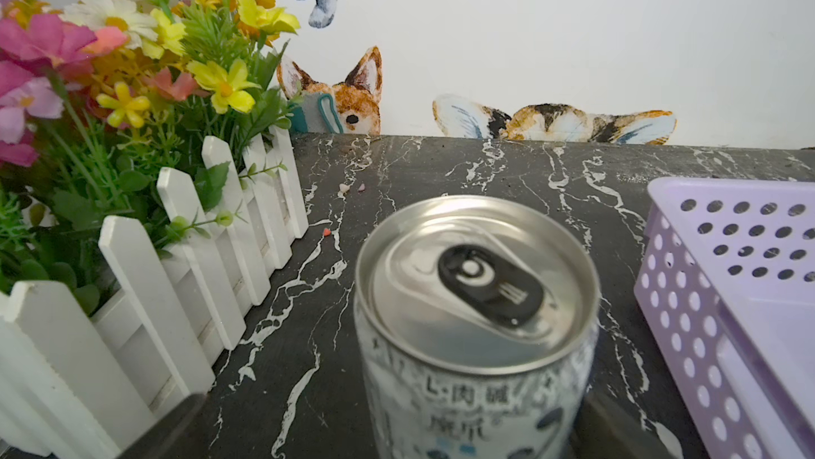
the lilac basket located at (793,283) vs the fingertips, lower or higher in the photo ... higher
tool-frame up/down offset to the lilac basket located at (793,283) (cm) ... down by 6.6
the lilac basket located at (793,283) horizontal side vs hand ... right
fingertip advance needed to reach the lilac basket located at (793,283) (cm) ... 13.1
